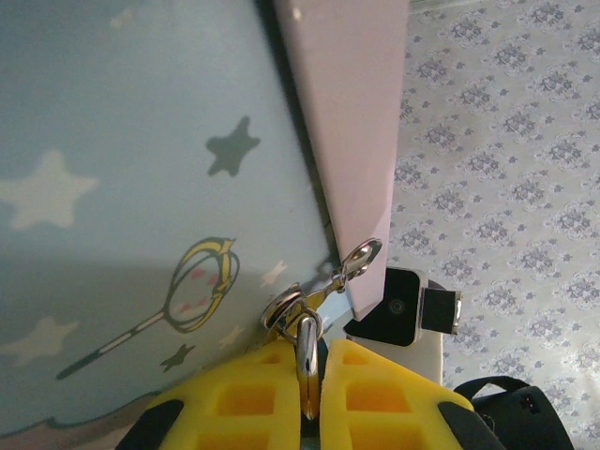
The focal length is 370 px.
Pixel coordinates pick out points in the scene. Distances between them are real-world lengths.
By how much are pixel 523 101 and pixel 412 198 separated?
9.76 inches

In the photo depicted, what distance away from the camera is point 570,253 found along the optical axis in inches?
23.98

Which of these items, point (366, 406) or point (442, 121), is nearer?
point (366, 406)

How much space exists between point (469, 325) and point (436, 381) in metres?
0.495

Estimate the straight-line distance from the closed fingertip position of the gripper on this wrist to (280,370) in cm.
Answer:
2.0

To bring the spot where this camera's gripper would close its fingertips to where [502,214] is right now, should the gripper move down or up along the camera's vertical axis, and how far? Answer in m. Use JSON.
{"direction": "up", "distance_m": 0.054}

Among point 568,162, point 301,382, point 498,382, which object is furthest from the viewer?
point 568,162

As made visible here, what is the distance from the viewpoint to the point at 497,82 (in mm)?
627

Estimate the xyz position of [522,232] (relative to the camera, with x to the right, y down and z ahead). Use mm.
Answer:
(371, 11, 620)

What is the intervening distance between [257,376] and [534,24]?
30.43 inches

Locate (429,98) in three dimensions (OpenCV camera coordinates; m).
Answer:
(0.220, -0.222, 0.642)

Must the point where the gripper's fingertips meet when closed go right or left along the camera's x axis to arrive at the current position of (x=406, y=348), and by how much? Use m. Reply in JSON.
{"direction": "right", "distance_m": 0.055}

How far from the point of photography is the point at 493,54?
0.628 metres

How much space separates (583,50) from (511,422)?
662mm

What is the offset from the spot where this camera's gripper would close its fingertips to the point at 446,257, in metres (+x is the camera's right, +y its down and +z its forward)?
(0.245, 0.020, 0.544)

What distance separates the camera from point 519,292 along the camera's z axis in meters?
0.620

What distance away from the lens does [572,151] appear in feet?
2.000

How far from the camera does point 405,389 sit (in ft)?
0.220

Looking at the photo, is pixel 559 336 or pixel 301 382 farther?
pixel 559 336

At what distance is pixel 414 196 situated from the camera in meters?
0.645

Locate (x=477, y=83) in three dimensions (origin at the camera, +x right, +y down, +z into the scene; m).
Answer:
(0.300, -0.245, 0.631)

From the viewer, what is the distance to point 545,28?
616 mm

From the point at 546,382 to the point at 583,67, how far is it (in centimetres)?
53.2

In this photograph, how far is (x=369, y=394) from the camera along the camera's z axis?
72mm

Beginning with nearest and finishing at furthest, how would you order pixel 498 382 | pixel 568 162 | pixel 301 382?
pixel 301 382
pixel 498 382
pixel 568 162

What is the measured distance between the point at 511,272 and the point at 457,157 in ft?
0.709
